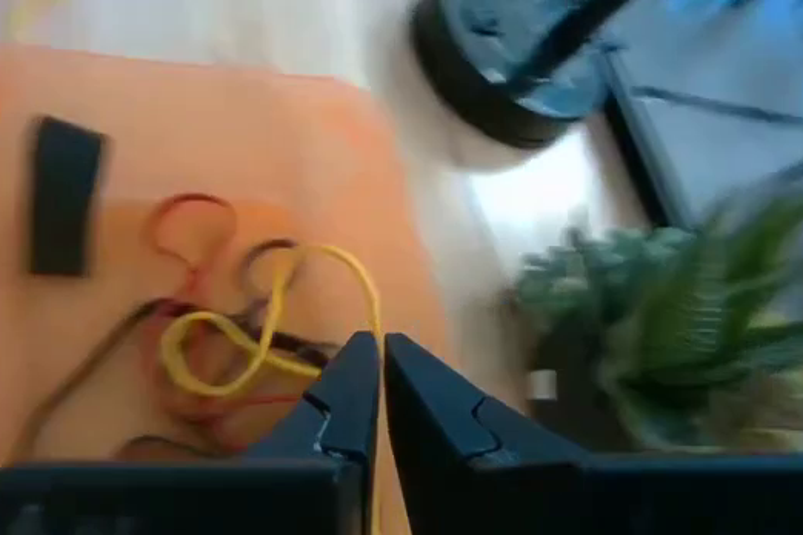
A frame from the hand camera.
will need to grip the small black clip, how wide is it Around 1.8 cm.
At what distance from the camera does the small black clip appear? Around 14.6 cm.
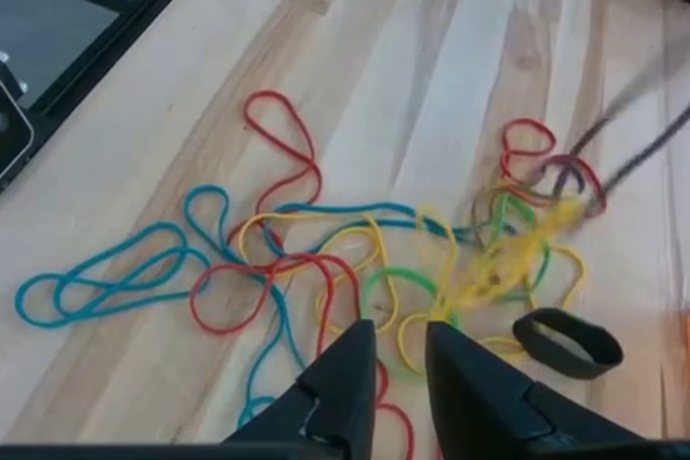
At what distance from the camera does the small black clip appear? Around 24.9 cm.
